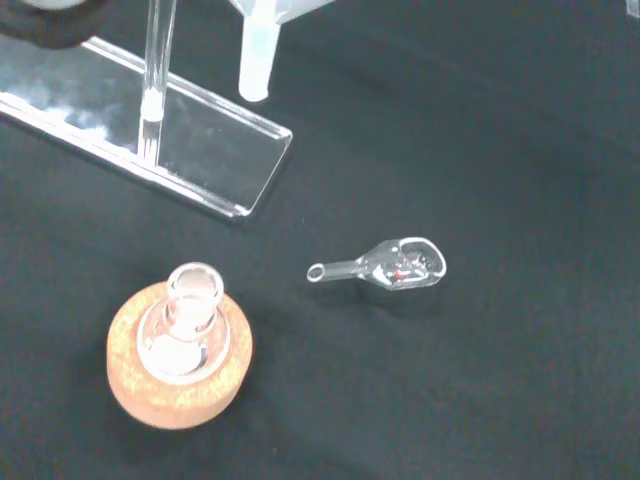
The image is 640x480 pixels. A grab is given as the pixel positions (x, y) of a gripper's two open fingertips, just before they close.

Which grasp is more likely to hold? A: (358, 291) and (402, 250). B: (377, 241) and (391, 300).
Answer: B

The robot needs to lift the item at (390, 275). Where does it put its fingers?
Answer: [[371, 238], [391, 304]]

